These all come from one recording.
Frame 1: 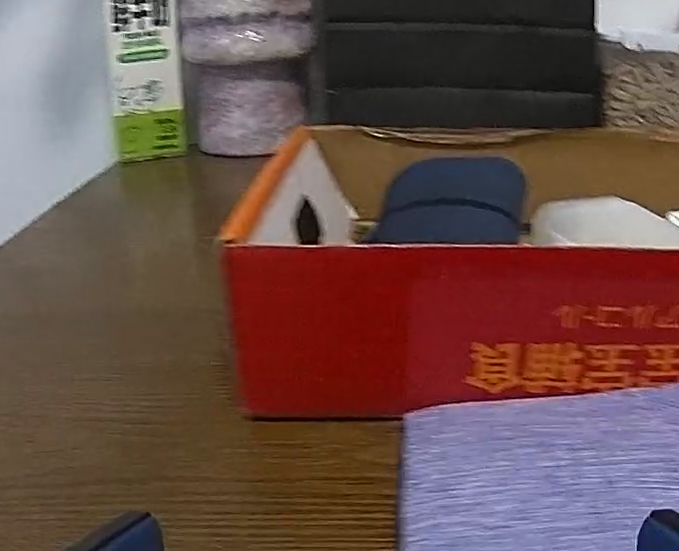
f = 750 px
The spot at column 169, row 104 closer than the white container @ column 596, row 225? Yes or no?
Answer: No
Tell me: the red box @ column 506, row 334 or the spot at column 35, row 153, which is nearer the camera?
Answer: red box @ column 506, row 334
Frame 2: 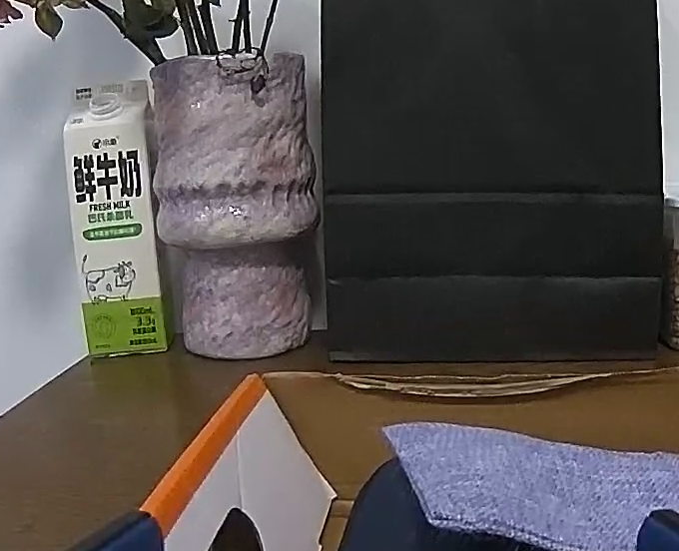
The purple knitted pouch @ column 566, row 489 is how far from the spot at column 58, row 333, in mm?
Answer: 648
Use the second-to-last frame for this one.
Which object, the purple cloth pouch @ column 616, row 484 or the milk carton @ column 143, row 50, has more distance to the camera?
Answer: milk carton
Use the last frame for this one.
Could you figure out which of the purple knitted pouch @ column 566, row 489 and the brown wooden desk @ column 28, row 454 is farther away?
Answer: brown wooden desk
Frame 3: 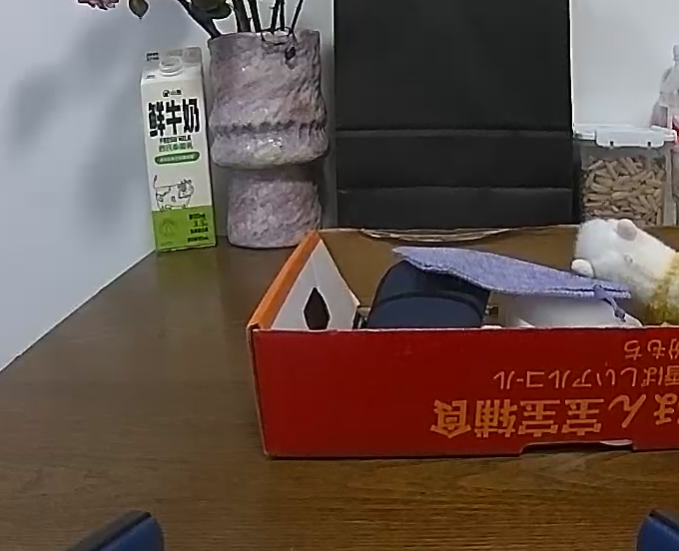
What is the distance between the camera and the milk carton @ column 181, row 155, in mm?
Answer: 838
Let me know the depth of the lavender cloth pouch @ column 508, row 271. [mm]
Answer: 473
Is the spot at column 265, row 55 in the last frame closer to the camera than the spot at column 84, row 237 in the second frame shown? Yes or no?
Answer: No
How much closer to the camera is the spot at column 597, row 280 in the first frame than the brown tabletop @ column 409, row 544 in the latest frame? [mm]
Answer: 56
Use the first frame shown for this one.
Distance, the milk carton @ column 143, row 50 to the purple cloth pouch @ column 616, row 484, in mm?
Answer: 647
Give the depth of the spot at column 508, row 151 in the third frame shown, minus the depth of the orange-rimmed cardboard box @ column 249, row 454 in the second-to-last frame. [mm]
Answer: 489
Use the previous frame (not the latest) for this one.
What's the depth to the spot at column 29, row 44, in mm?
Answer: 692
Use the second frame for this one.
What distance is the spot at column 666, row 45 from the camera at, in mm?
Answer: 590
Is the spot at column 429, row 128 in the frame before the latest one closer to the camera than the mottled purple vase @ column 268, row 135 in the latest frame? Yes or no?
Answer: Yes
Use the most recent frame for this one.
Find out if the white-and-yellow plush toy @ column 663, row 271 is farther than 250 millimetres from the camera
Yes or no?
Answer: Yes
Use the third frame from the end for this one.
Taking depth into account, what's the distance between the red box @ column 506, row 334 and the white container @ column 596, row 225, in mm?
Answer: 130
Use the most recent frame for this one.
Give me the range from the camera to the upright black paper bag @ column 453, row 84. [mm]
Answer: 768
